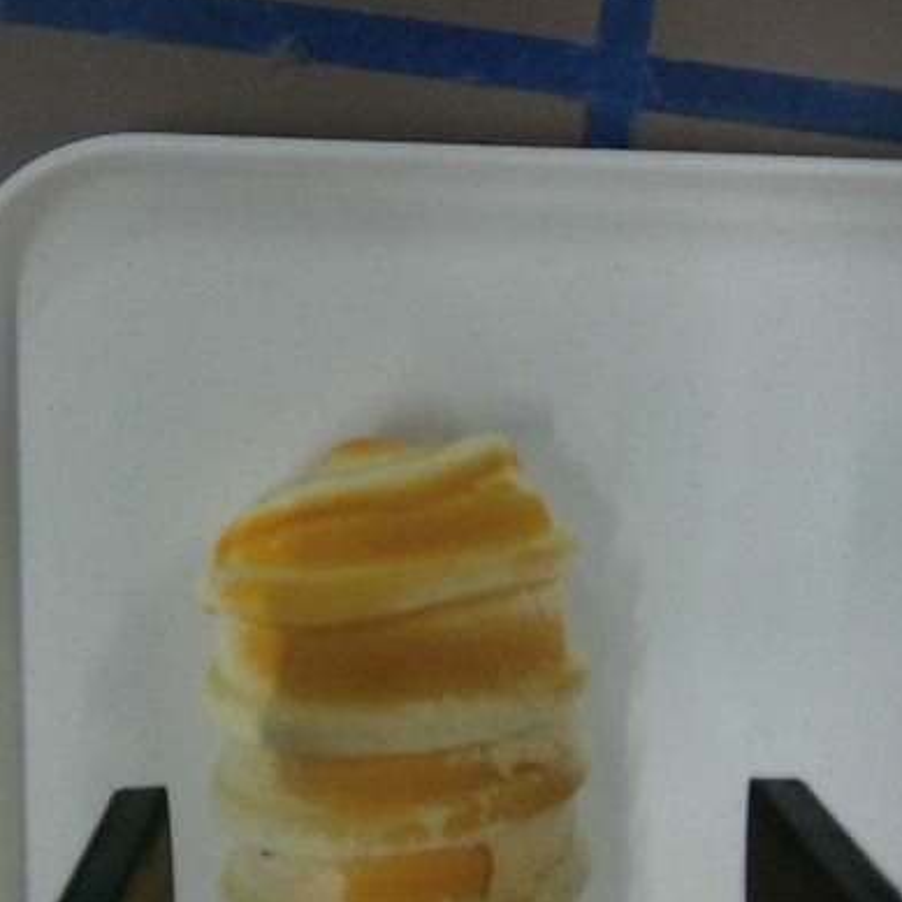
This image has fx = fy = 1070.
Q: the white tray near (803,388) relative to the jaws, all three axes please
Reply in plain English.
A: It needs 72 millimetres to the right, 62 millimetres up and 55 millimetres forward.
